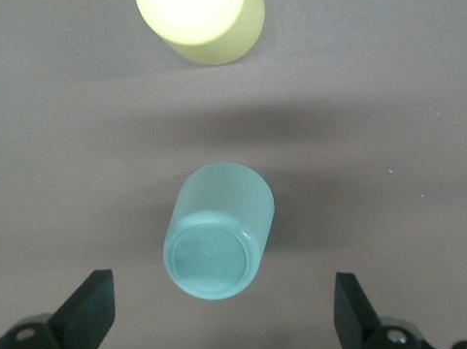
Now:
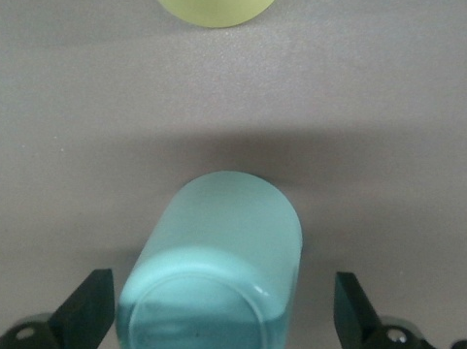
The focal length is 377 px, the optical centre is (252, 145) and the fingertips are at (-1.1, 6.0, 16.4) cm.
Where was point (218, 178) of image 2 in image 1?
[218, 167]
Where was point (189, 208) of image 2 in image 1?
[199, 187]
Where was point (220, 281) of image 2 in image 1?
[223, 229]
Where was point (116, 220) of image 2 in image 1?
[146, 197]
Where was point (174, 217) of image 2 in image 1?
[189, 193]
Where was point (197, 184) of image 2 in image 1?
[202, 171]
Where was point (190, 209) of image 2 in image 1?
[200, 188]
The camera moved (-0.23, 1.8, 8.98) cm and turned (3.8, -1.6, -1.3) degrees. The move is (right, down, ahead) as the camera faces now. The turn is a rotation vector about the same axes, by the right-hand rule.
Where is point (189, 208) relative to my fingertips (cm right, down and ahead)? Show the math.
Match in image 1: (199, 187)
Lens distortion: small
With the camera's turn undone = (199, 187) rotated by (-3.8, 1.6, 1.3) degrees = (208, 211)
Parallax in x = 208 − 189 = 19 px
Pixels from centre = 208 − 252 = -44 px
Depth = (focal length × move right − pixels from centre × move ahead) ÷ parallax = (377 × (-0.23) − (-44) × 8.98) ÷ 19 = (-86.71 − (-395.12)) ÷ 19 = 308.41 ÷ 19 = 16.2 cm
Right of the camera = (x − centre x) × depth ÷ focal length = (189 − 252) × 16.2 ÷ 377 = -2.7 cm
Down from the camera = (y − centre y) × depth ÷ focal length = (208 − 145) × 16.2 ÷ 377 = 2.7 cm
Offset = (right, down, depth) − fingertips = (-2.7, 2.7, 16.2) − (-1.1, 6.0, 16.4) = (-1.6, -3.3, -0.2) cm
Would the fingertips close on that exact spot? no
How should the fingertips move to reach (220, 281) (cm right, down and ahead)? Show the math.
Match in image 1: (223, 229)
Lens distortion: small
With the camera's turn undone = (223, 229) rotated by (-3.8, 1.6, 1.3) degrees = (231, 255)
Parallax in y = 255 − 281 = -26 px
Pixels from centre = 255 − 145 = 110 px
Depth = (focal length × move down − pixels from centre × move ahead) ÷ parallax = (377 × 1.8 − 110 × 8.98) ÷ (-26) = (678.6 − 987.8) ÷ (-26) = -309.2 ÷ (-26) = 11.9 cm
Right of the camera = (x − centre x) × depth ÷ focal length = (220 − 252) × 11.9 ÷ 377 = -1.0 cm
Down from the camera = (y − centre y) × depth ÷ focal length = (281 − 145) × 11.9 ÷ 377 = 4.3 cm
Offset = (right, down, depth) − fingertips = (-1.0, 4.3, 11.9) − (-1.1, 6.0, 16.4) = (0.1, -1.7, -4.5) cm
Would the fingertips close on that exact spot? no
